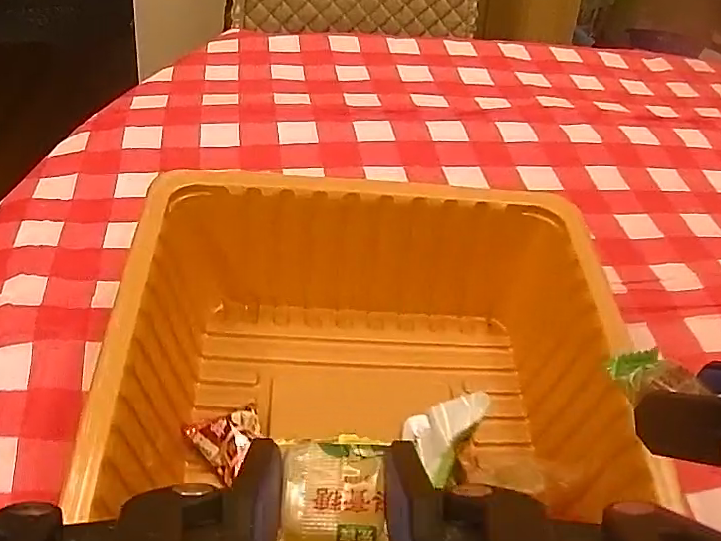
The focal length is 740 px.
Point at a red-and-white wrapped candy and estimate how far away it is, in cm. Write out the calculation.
Position in the image: (223, 438)
Edge pixels: (204, 460), (258, 419)
Apparent size = sqrt((258 - 204)**2 + (460 - 419)**2) = 68 px
Actual size ~ 3.0 cm
Depth = focal length * actual size / apparent size = 740 * 3.0 / 68 = 32.6 cm
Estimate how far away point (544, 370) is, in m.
0.34
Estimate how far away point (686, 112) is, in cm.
61.0
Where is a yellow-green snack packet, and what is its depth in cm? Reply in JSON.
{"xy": [333, 523], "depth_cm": 13.1}
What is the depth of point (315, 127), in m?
0.53
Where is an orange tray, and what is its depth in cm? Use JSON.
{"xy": [356, 203], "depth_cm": 36.2}
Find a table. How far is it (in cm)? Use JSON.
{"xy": [555, 114], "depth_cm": 57.8}
